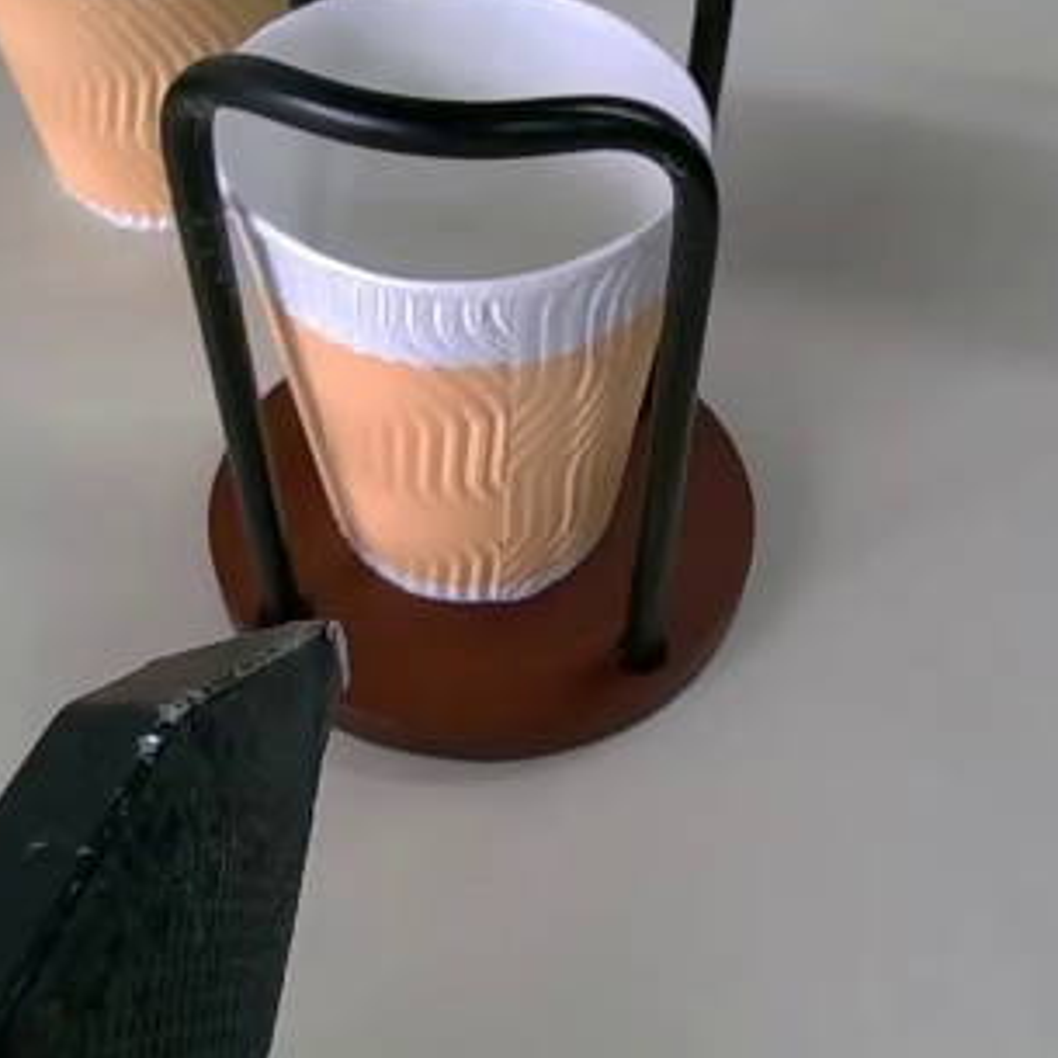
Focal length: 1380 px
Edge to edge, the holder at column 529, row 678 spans 7.0 cm.
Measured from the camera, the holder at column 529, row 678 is 24.5 cm away.
